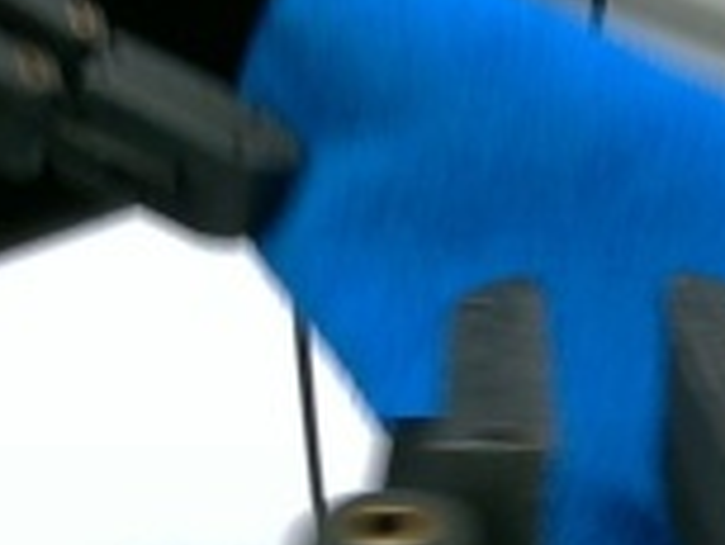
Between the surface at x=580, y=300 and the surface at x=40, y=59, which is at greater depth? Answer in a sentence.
Of the surface at x=580, y=300 and the surface at x=40, y=59, the one sitting further away is the surface at x=40, y=59.
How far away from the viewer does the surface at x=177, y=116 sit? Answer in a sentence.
From where the picture was taken, the surface at x=177, y=116 is about 196 millimeters away.
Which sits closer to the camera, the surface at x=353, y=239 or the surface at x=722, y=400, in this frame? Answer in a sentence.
Between the surface at x=353, y=239 and the surface at x=722, y=400, the one closer to the camera is the surface at x=722, y=400.
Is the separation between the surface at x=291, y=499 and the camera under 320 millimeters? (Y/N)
N
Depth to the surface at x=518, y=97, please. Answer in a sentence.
The camera's distance to the surface at x=518, y=97 comes out to 162 millimeters.
